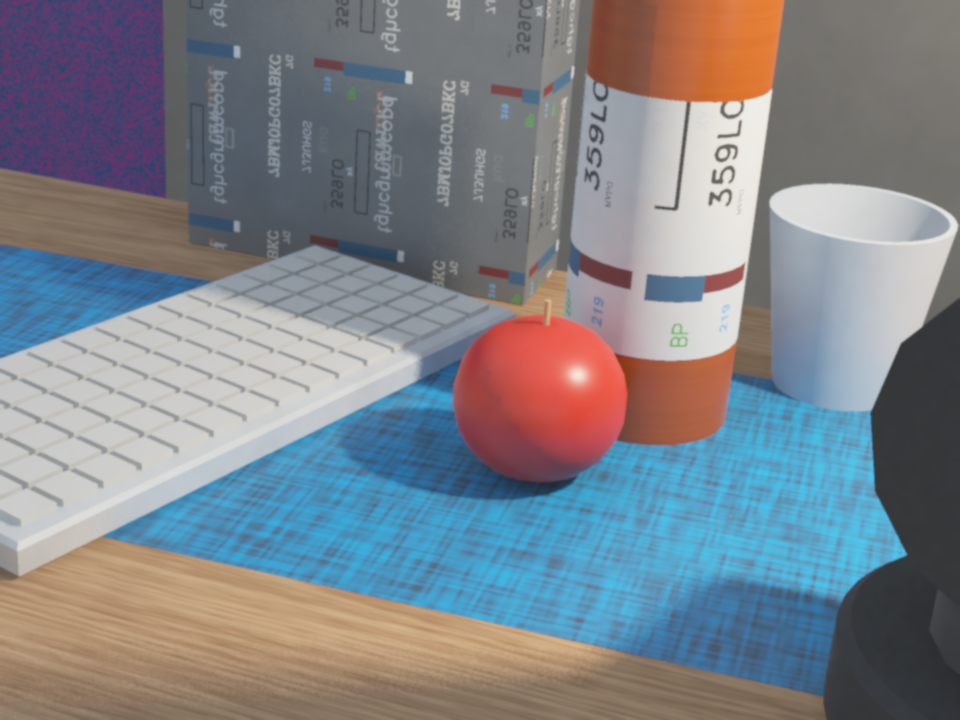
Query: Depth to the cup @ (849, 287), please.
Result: 69.5 centimeters
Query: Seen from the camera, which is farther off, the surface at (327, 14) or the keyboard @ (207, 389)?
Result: the surface at (327, 14)
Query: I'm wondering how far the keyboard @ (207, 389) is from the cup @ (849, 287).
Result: 27.9 centimeters
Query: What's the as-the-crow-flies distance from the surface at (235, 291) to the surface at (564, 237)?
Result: 49.2 centimeters
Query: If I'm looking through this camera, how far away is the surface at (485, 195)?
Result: 80.4 centimeters
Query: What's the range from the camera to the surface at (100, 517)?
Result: 58.0 centimeters
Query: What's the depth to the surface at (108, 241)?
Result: 86.8 centimeters
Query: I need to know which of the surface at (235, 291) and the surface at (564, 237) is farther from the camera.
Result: the surface at (564, 237)
